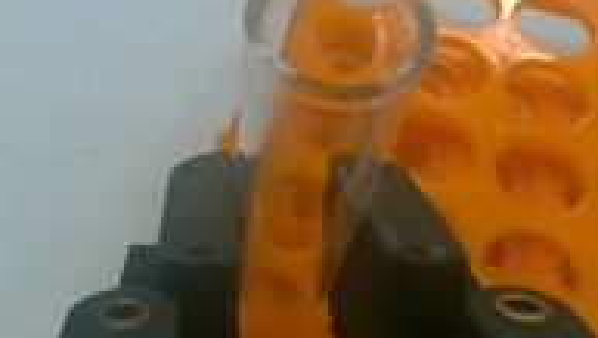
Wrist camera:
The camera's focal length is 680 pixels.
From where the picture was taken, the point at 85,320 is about 2.7 in away.
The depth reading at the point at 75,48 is 8.3 in.
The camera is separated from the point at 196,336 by 3.0 in.
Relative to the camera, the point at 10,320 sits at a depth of 6.2 in.
